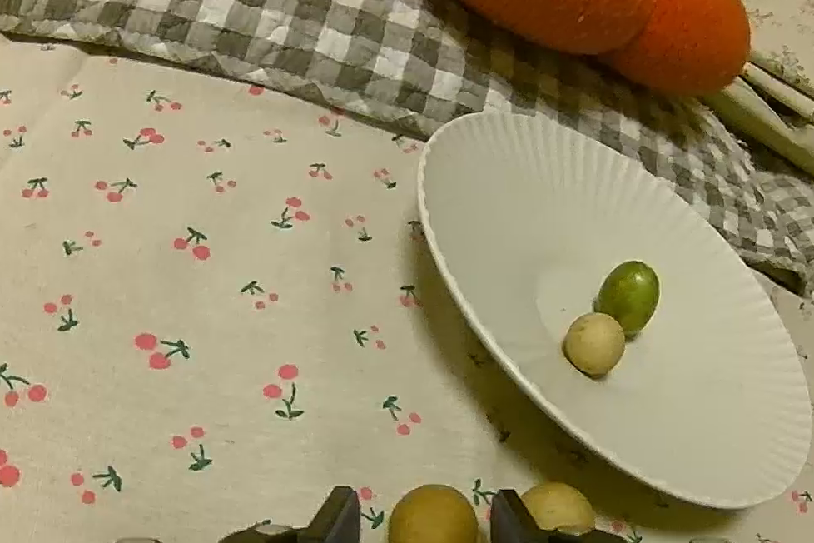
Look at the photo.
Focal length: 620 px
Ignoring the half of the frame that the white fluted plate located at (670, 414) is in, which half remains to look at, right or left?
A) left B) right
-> A
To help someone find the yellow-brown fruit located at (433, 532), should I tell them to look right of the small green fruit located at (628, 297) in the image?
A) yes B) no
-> B
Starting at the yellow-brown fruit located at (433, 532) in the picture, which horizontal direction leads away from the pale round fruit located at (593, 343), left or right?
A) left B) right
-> A
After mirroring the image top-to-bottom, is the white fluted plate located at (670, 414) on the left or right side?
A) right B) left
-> A
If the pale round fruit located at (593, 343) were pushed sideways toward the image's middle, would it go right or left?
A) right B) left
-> B
